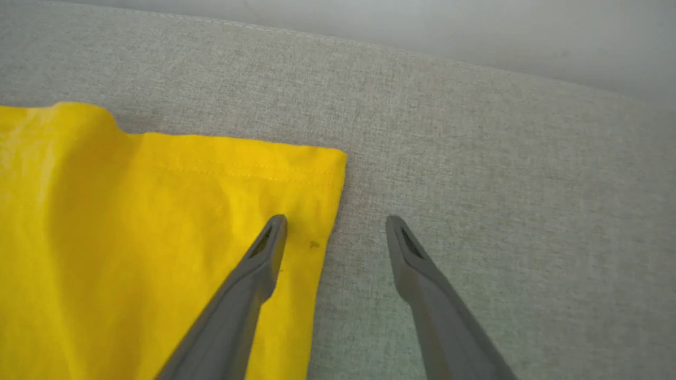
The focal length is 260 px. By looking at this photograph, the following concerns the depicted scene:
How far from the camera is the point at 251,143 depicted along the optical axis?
130 millimetres

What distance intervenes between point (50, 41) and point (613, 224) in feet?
1.12

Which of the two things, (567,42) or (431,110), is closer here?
(431,110)

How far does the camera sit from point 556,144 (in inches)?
5.53

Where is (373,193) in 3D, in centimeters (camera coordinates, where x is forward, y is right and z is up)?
(12.7, 1.8, -0.2)

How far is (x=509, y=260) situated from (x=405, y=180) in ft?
0.20

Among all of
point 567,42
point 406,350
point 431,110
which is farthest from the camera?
point 567,42

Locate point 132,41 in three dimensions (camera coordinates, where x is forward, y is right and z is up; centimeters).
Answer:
(15.0, -12.1, 8.9)

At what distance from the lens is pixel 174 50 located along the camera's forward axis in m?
0.15

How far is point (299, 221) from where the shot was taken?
0.385 feet

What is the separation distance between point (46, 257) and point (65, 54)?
4.88 inches

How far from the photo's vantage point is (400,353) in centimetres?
11.0

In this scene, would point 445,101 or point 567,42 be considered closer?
point 445,101

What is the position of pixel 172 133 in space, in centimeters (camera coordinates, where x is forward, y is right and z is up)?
(13.4, -8.5, 3.0)

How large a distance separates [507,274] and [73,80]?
0.828 ft

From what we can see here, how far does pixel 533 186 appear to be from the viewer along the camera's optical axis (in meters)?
0.13

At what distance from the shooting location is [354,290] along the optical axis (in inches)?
4.54

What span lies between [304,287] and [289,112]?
0.09 meters

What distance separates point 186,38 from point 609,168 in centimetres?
25.5

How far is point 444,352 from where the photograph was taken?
6.0 centimetres

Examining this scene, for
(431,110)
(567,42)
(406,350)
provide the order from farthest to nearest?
1. (567,42)
2. (431,110)
3. (406,350)

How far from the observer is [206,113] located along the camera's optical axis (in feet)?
0.45

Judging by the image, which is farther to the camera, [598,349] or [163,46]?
[163,46]
